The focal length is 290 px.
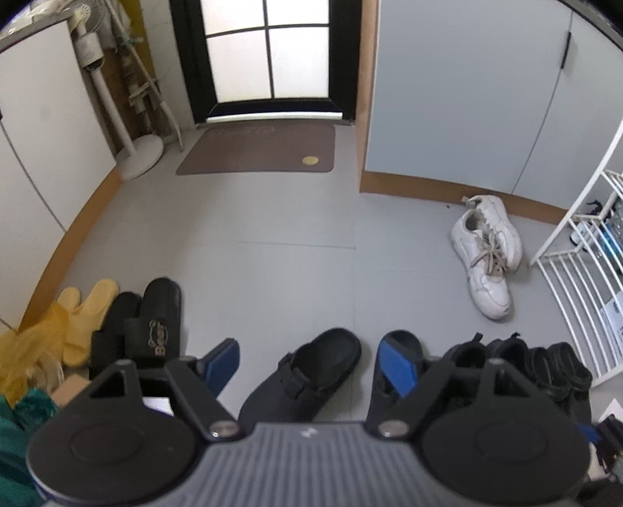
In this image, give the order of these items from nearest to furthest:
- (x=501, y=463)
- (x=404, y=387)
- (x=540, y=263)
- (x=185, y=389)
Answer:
1. (x=501, y=463)
2. (x=185, y=389)
3. (x=404, y=387)
4. (x=540, y=263)

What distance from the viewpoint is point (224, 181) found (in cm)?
90.1

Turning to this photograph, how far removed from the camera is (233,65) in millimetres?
939

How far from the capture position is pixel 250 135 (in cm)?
107.3

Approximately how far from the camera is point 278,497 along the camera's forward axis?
0.039m

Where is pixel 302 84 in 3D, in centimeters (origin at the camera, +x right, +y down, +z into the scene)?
(-2.9, -79.7, 101.3)

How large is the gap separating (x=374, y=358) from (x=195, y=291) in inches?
17.46

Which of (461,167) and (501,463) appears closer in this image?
(501,463)

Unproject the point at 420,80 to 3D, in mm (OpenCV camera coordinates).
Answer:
(254, -448, 516)

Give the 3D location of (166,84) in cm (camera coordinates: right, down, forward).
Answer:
(-64.0, -85.4, 96.1)

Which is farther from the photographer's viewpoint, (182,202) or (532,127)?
(182,202)

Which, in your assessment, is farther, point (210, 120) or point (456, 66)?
point (210, 120)

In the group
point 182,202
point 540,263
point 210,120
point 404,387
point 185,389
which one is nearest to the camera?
point 185,389

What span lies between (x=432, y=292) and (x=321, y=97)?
0.927 meters

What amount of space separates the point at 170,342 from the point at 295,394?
30.0 centimetres

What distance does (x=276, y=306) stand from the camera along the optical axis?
0.638 metres

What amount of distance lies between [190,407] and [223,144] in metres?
1.168

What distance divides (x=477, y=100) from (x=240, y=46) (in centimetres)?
91.8

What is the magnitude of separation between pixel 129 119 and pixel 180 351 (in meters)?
1.065

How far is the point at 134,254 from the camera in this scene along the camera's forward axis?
2.420ft

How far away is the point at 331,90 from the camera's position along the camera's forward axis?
100.8cm

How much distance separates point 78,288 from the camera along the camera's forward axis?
676 mm

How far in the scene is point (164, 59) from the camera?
0.860 m
